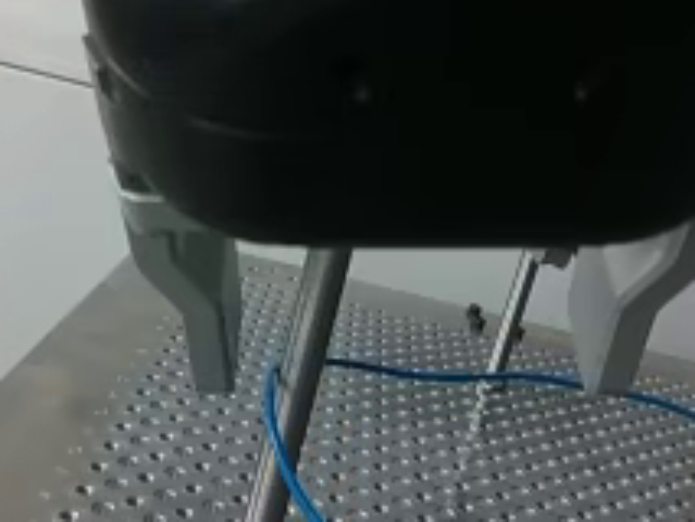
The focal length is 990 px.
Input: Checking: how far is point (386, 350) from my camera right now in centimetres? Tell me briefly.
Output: 62.3 cm.
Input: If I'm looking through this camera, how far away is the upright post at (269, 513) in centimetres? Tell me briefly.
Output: I'd say 27.8 cm.
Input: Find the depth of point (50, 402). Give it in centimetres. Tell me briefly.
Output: It's about 44.7 cm away.
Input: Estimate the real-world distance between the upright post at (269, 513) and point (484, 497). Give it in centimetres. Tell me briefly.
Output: I'd say 20.7 cm.
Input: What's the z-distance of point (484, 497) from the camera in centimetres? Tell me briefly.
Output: Maybe 46.2 cm.
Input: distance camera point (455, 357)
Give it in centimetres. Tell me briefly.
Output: It's about 64.2 cm away.
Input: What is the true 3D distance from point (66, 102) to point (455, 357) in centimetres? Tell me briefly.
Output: My estimate is 71.7 cm.
